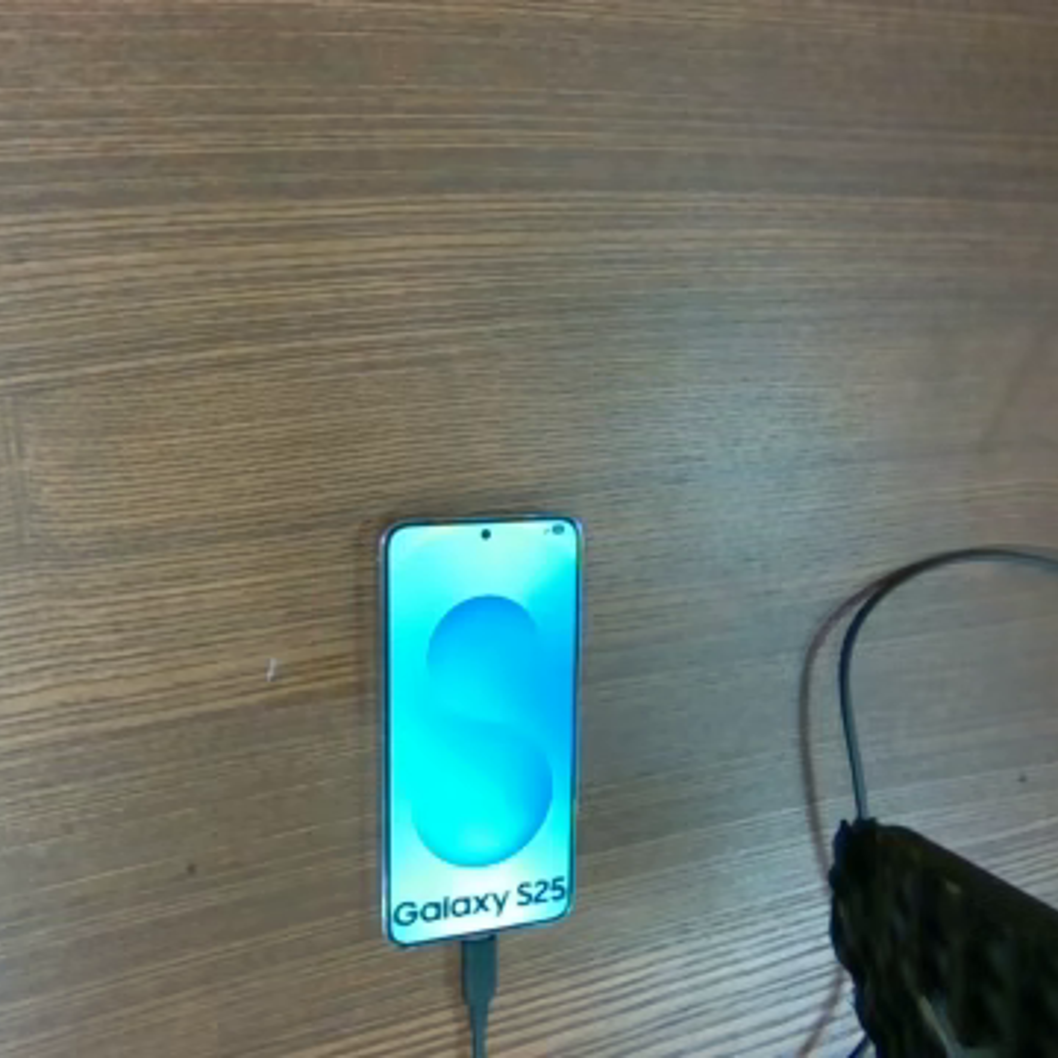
Q: Is the width of the phone located at (480,574) above 40 millimeters?
A: yes
Q: What's the end-to-end length of the phone located at (480,574)? A rough figure will do. Tell me briefly.
A: Roughly 143 millimeters at its longest.
Q: What's the distance from my viewpoint to the phone located at (480,574)? A rough figure will do. Tell me briefly.
A: I'd say 312 millimeters.
